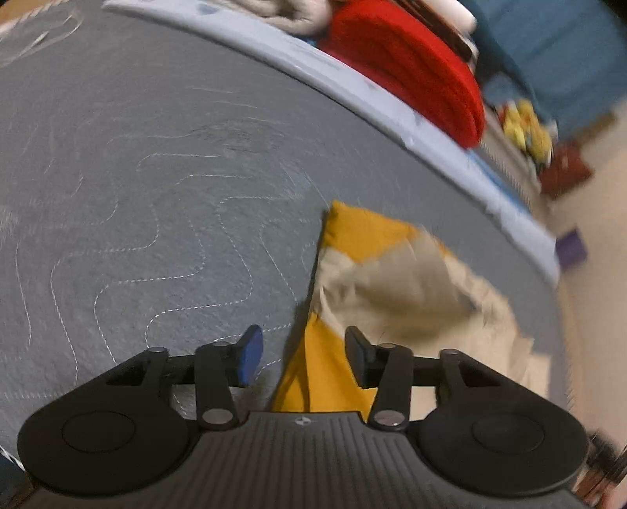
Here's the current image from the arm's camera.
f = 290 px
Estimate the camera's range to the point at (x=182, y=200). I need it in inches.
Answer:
12.2
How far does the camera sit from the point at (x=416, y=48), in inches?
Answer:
23.6
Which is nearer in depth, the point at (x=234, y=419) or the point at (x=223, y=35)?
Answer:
point at (x=234, y=419)
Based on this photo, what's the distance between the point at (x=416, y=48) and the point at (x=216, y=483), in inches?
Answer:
34.7
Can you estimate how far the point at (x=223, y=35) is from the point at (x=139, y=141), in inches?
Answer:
14.6
